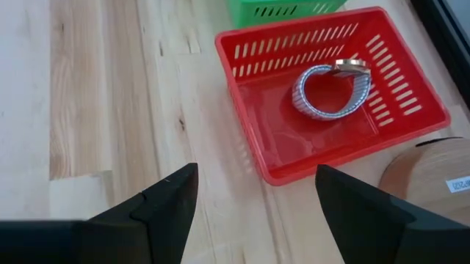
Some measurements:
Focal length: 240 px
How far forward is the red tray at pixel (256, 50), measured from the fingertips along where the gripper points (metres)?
The forward distance from the fingertips along the tool axis to the red tray at pixel (256, 50) is 0.109 metres.
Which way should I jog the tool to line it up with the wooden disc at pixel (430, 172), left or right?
Measured against the claw, the wooden disc at pixel (430, 172) lies right.
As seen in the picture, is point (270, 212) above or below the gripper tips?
In the picture, point (270, 212) is below the gripper tips.
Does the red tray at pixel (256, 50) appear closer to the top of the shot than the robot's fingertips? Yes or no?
Yes.
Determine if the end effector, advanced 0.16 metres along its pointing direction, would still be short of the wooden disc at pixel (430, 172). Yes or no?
No.
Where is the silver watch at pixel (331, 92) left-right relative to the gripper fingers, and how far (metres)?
Laterally, the silver watch at pixel (331, 92) lies away from the gripper tips by 0.083 metres to the right.
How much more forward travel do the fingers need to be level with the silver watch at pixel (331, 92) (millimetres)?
The approach-axis offset between the TCP and the silver watch at pixel (331, 92) is 136 millimetres.
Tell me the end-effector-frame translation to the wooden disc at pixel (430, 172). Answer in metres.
The fingertips will meet the wooden disc at pixel (430, 172) after a gripper-frame move of 0.144 metres to the right, 0.040 metres down and 0.070 metres forward.
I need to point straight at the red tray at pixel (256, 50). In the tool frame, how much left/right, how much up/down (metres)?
To line the gripper up with the red tray at pixel (256, 50) in its own frame, it should move 0.007 metres to the right and 0.050 metres up.
